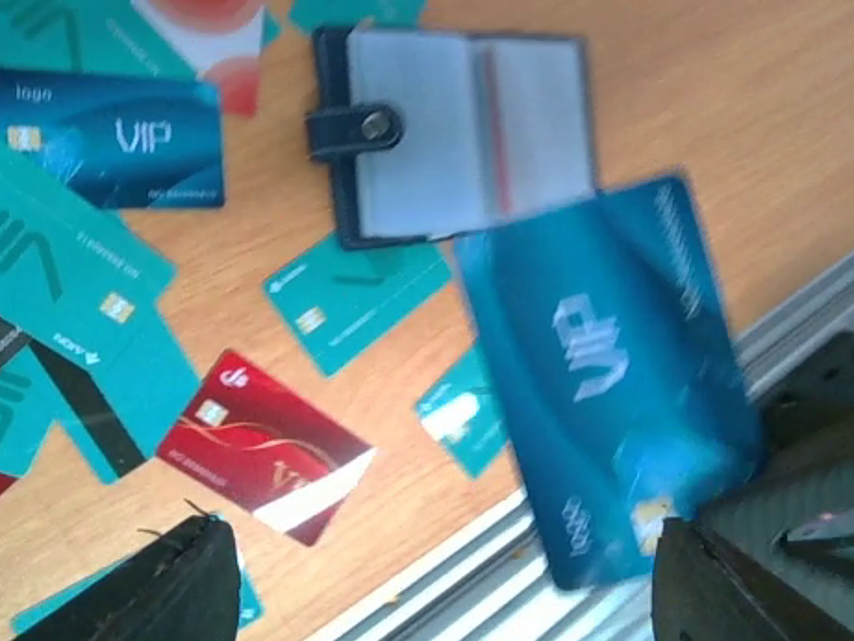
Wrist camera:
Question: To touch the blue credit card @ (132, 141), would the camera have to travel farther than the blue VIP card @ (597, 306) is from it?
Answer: Yes

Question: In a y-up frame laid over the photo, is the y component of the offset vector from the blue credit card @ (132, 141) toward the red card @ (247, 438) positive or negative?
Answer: Negative

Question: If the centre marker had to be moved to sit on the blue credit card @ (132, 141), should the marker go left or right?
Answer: Left

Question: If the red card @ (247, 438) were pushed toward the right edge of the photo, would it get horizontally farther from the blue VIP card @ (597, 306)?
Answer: No

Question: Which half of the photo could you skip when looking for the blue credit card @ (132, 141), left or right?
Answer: Right

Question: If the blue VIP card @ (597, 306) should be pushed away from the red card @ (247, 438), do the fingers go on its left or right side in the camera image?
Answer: Left

